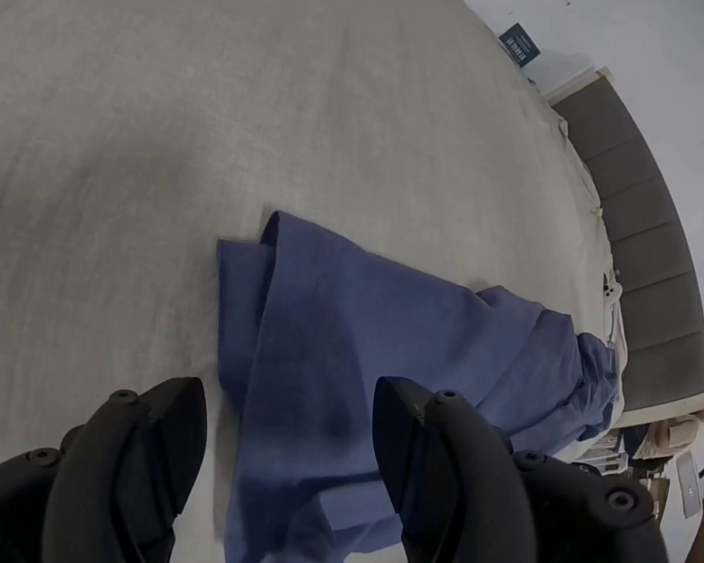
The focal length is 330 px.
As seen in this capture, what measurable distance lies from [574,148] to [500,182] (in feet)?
3.151

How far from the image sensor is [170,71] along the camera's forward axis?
0.369 ft

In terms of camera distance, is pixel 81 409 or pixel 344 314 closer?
pixel 81 409

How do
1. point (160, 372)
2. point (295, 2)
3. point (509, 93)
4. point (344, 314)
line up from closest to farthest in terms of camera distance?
point (160, 372) < point (344, 314) < point (295, 2) < point (509, 93)

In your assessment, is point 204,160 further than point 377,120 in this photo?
No

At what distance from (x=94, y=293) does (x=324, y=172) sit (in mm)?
121

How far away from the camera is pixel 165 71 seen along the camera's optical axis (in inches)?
4.36

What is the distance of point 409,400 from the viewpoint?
0.335ft

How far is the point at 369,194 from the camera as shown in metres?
0.180

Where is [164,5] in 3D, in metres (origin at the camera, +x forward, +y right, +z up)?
(0.113, -0.096, 0.150)

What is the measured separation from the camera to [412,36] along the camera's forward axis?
302mm

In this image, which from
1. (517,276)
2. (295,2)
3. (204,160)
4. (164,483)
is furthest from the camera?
(517,276)

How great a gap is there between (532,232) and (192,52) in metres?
0.410

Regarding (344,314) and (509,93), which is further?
(509,93)

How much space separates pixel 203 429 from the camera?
102mm

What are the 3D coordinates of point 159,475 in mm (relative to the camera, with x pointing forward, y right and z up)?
(70, -49, -56)

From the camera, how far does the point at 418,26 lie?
1.086 feet

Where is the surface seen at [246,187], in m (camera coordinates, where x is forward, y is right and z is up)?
(0.130, -0.044, 0.040)

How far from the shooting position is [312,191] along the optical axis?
0.502 ft

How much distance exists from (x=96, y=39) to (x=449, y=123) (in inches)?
11.52

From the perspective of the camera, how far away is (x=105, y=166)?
0.091 meters

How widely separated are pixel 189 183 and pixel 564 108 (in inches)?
55.98

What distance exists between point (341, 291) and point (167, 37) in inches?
6.14
